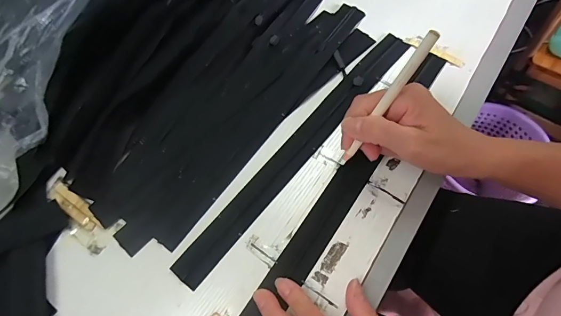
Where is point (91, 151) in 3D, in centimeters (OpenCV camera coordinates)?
(-18.9, -0.6, 36.3)

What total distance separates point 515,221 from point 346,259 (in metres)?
0.263

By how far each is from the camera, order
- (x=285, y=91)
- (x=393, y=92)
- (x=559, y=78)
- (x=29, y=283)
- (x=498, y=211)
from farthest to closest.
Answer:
(x=559, y=78), (x=498, y=211), (x=285, y=91), (x=29, y=283), (x=393, y=92)

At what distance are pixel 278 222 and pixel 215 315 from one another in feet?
0.321

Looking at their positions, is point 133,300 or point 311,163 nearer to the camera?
point 133,300

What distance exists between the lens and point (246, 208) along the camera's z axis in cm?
35.1

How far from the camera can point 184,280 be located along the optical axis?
0.324 m

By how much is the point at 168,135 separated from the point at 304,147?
142 mm

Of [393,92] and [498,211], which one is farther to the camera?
[498,211]

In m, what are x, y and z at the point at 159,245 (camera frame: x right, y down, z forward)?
(-0.113, 0.082, 0.339)

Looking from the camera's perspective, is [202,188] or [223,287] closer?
[223,287]

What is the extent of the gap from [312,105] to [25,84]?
27.9 cm

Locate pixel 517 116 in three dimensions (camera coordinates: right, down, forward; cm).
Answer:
(58.5, -10.2, 89.3)

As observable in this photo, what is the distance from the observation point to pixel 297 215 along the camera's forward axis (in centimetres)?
34.8

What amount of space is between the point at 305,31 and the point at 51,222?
33.9 centimetres

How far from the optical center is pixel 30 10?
366mm

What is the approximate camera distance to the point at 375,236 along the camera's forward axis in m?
0.333

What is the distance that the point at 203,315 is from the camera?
1.019ft

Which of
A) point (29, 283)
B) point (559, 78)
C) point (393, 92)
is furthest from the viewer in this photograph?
point (559, 78)

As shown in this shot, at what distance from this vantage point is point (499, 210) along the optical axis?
457mm

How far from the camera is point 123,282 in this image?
1.068ft

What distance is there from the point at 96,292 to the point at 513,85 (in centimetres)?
93.6

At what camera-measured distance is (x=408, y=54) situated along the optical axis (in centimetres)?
42.1
